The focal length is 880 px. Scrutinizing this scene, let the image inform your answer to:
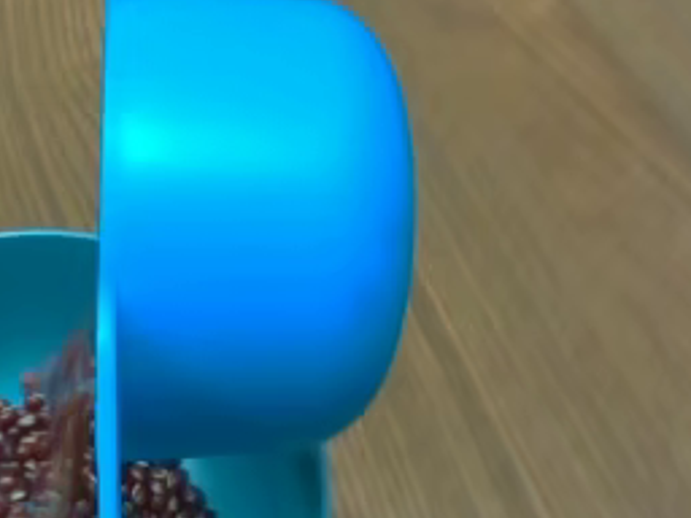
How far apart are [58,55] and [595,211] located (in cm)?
30.1

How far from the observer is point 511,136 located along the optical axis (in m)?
0.489

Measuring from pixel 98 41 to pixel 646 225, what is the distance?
31.0 centimetres

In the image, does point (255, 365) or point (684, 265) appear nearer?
point (255, 365)

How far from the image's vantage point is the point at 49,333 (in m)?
0.283

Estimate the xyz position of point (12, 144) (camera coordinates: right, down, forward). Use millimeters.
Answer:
(-174, -61, 440)

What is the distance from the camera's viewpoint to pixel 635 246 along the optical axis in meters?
0.442

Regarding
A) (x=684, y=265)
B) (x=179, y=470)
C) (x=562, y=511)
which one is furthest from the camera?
(x=684, y=265)

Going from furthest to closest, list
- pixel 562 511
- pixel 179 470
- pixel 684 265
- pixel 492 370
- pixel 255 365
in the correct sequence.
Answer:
pixel 684 265
pixel 492 370
pixel 562 511
pixel 179 470
pixel 255 365

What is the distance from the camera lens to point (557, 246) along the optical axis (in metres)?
0.436

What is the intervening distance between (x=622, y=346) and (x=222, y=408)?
12.44 inches

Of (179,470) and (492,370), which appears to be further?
(492,370)

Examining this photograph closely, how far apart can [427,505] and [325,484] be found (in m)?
0.130

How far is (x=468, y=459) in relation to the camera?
1.150 feet

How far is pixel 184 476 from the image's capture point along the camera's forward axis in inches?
10.91

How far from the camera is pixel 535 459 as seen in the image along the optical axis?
13.98 inches

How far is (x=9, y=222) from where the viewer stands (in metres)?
0.402

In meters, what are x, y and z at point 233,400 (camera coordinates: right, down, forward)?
(-0.014, 0.018, 0.111)

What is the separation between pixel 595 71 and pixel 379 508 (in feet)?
1.016

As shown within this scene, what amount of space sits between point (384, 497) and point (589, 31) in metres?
0.343

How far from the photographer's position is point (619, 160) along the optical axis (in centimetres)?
48.4

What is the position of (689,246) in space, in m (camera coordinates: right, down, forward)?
(0.152, -0.005, 0.446)

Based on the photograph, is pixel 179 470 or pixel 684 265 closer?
pixel 179 470
